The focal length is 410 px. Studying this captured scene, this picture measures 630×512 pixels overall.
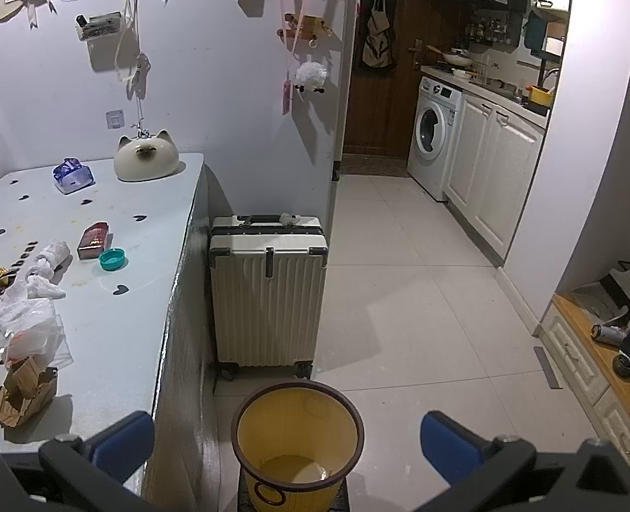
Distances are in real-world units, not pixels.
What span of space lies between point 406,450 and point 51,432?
112.4cm

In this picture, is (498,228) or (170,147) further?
(498,228)

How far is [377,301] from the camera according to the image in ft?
6.139

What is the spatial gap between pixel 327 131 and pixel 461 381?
105.0cm

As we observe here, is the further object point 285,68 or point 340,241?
point 340,241

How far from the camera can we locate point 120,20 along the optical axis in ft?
2.963

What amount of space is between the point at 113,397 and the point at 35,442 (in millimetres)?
120

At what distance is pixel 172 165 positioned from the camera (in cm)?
102.9

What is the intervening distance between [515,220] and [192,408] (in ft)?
6.113

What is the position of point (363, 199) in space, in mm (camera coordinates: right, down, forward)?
(332, -392, 2803)

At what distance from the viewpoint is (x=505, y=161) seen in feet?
6.673

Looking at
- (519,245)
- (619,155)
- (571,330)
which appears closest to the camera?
(619,155)

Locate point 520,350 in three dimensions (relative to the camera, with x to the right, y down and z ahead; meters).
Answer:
(0.938, 0.399, 1.666)

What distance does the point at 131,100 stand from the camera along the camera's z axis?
107.1 centimetres

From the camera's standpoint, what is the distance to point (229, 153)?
3.995ft

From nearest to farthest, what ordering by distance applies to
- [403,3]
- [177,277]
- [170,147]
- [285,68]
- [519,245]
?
[177,277] < [170,147] < [285,68] < [519,245] < [403,3]

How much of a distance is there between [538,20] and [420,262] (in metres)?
1.898

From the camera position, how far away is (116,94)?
105.2 cm

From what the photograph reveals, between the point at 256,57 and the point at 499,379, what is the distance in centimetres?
147.0

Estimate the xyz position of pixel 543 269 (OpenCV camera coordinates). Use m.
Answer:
(1.073, 0.031, 1.722)

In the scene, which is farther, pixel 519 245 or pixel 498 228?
pixel 498 228

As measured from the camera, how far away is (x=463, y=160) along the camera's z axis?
249.2 cm

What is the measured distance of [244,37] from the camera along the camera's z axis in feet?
3.388
